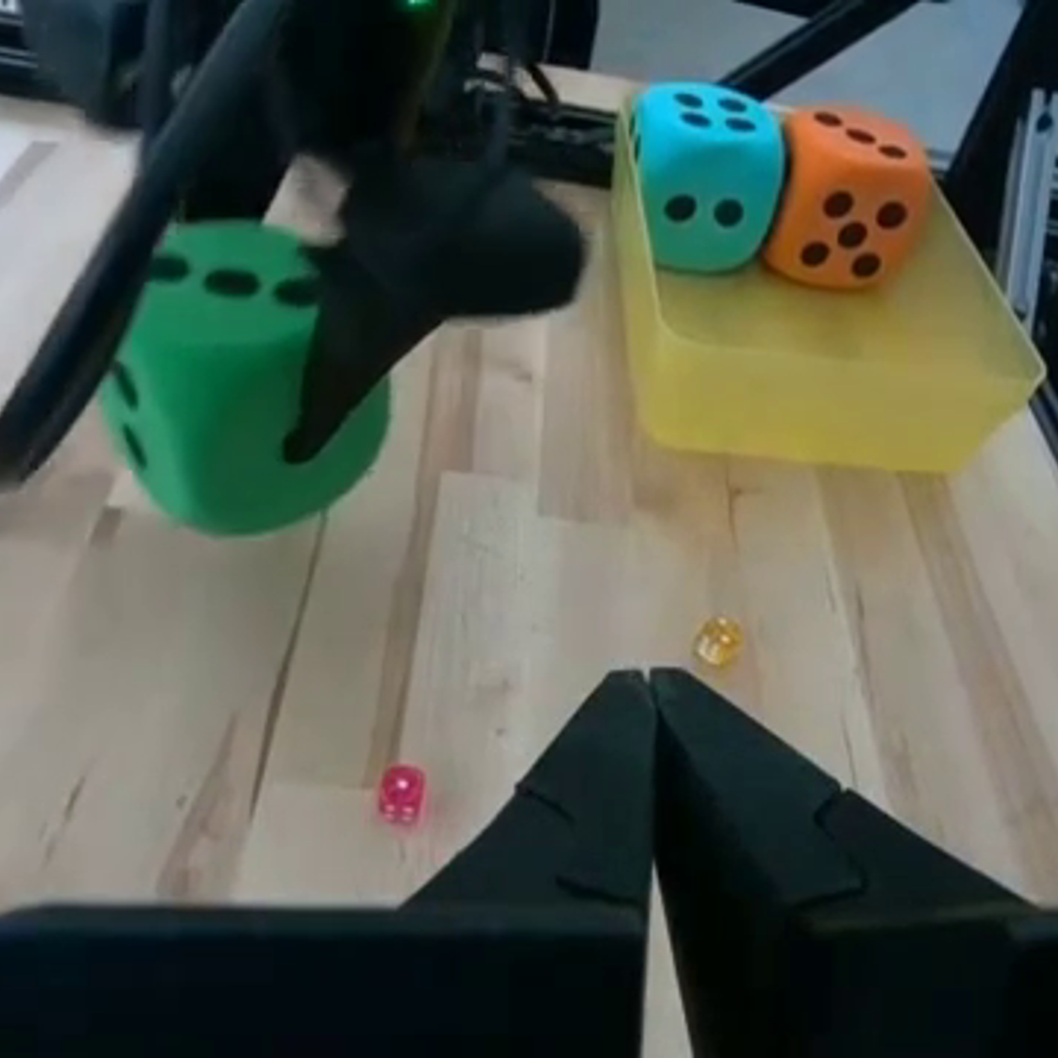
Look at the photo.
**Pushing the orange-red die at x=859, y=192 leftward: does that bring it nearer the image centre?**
yes

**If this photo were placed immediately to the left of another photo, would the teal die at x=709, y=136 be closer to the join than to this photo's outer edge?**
yes

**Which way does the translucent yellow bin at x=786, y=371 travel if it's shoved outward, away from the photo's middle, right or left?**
right

